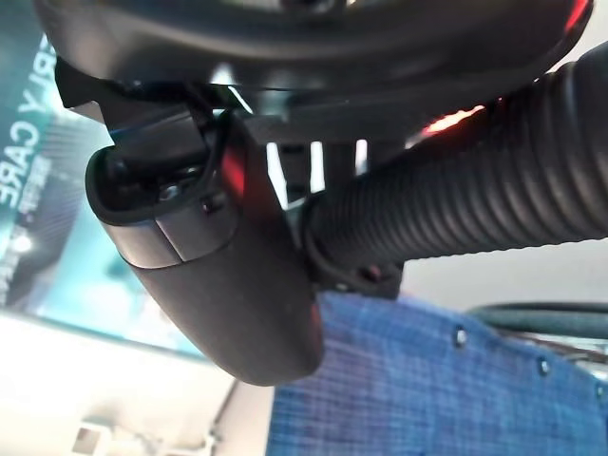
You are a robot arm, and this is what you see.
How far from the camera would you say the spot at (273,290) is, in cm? 7.7 centimetres
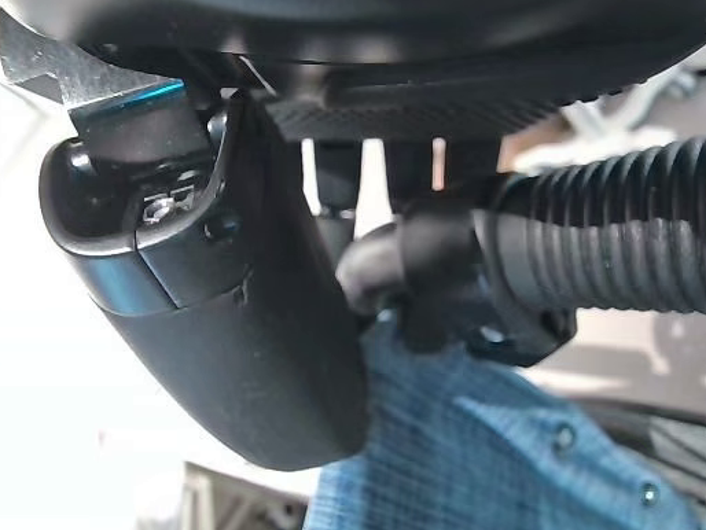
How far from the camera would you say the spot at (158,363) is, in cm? 6.6 centimetres
